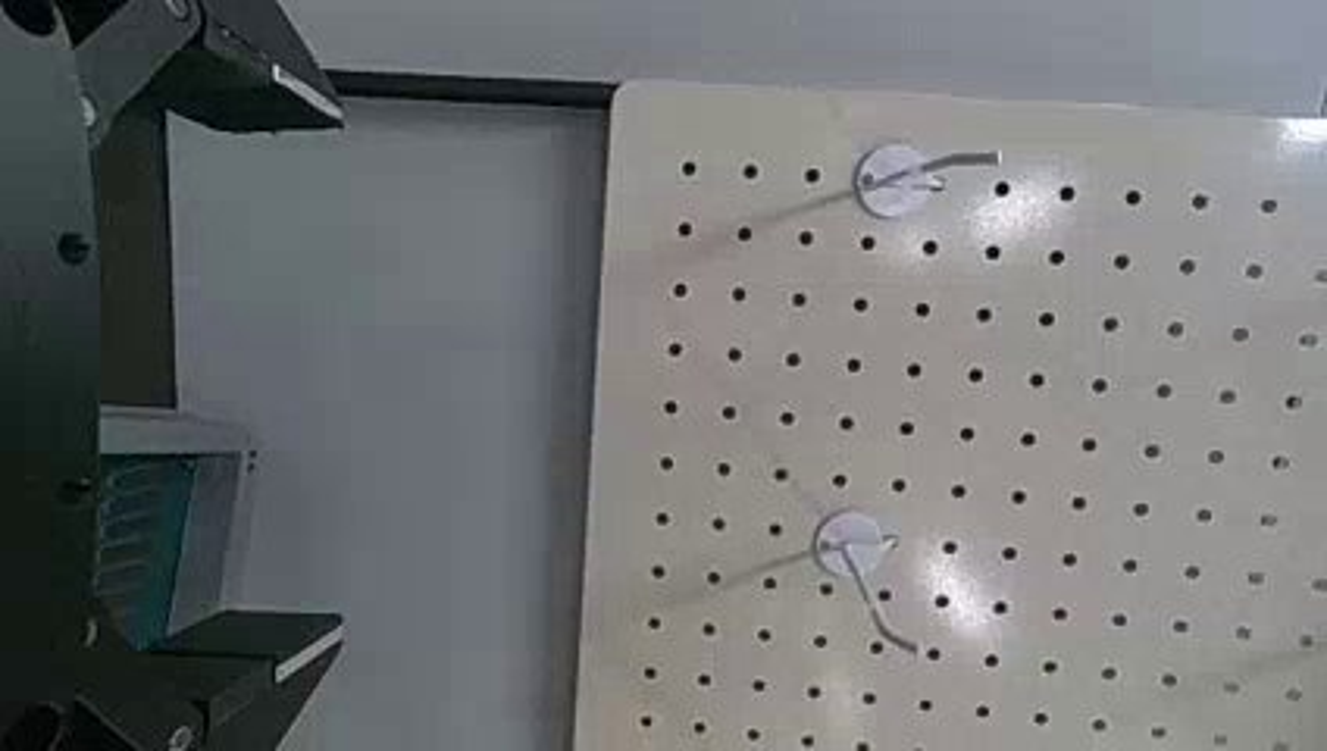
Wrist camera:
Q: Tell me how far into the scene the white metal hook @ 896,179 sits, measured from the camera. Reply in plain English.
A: Depth: 313 mm.
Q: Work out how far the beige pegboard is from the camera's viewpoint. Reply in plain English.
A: It's 330 mm away.
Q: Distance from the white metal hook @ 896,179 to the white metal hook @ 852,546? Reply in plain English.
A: About 178 mm apart.
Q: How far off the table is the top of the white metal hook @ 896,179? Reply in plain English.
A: Its top is 37 mm up.
